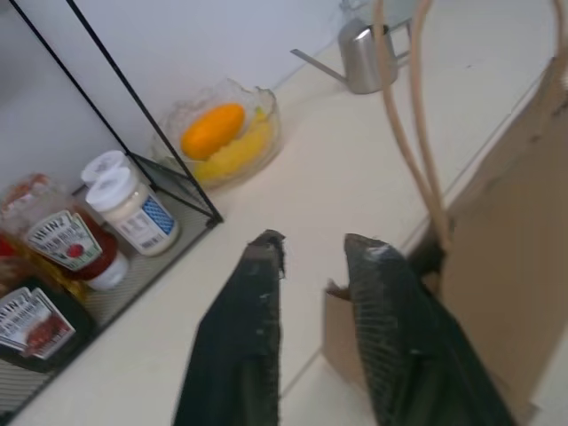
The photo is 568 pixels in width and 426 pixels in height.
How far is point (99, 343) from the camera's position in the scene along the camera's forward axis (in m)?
0.373

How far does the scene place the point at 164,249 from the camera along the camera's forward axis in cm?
43.2

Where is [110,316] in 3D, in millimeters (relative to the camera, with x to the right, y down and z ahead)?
(-197, 116, 392)

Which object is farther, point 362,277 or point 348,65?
point 348,65

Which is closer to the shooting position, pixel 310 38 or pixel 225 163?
pixel 225 163

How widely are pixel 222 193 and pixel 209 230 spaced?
0.066 meters

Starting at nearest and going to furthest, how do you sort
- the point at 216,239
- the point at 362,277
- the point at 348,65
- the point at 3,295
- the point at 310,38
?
the point at 362,277, the point at 3,295, the point at 216,239, the point at 348,65, the point at 310,38

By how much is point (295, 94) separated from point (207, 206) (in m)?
0.292

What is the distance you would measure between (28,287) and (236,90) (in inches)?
15.86

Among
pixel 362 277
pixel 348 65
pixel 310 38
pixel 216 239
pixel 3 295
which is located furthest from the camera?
pixel 310 38

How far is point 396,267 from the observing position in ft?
0.247

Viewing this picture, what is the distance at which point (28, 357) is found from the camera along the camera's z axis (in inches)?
13.49

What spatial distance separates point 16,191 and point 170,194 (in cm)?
18.2

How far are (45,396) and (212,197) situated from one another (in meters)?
0.285

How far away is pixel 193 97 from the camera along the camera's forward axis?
0.571 metres

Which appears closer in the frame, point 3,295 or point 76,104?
point 3,295

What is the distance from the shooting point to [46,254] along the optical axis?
0.379m

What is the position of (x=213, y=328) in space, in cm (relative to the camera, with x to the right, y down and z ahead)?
(-1.3, 2.1, 6.3)

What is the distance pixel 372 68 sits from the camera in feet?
1.660

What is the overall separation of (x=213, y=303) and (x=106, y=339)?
0.371 m

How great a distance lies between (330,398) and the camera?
0.242 metres

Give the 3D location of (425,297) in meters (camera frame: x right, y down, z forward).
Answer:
(0.027, 0.016, 0.068)

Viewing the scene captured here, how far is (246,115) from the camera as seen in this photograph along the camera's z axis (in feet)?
1.787
